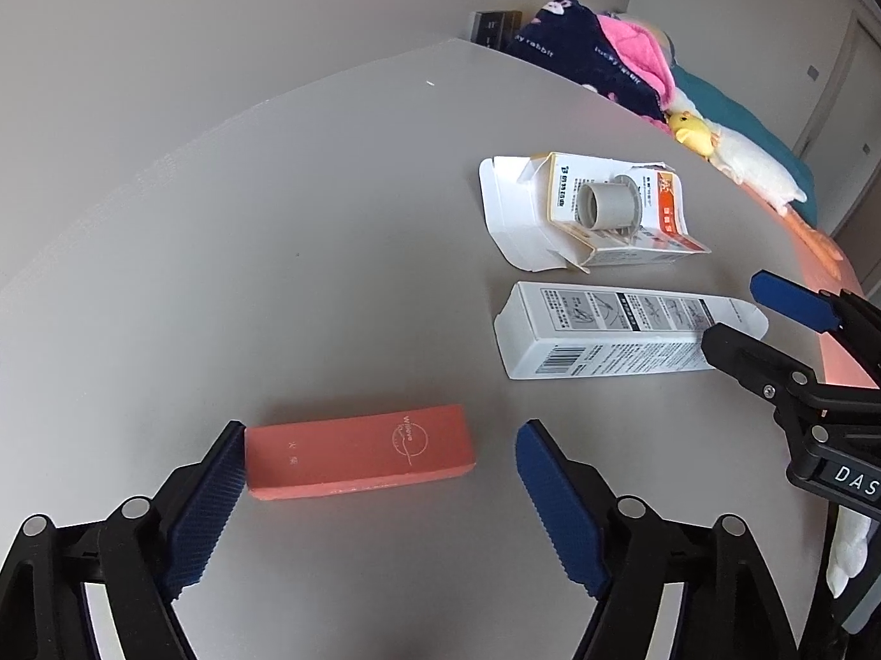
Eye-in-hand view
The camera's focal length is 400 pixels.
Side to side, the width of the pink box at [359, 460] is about 2 cm.
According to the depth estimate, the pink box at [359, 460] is 10 cm from the camera.
